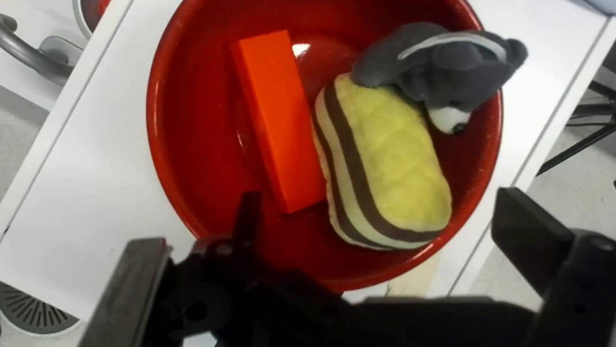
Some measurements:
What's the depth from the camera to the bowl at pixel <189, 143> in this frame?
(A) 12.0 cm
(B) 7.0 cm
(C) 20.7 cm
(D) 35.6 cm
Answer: (C)
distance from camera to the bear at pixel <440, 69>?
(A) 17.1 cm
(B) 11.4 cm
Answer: (A)
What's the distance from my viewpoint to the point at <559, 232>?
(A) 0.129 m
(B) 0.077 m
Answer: (A)
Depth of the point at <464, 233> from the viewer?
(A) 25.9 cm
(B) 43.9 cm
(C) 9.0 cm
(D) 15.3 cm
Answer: (A)
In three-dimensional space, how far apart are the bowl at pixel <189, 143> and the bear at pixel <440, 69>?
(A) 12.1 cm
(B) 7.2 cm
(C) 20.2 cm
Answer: (A)
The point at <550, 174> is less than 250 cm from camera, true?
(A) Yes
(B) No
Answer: (A)
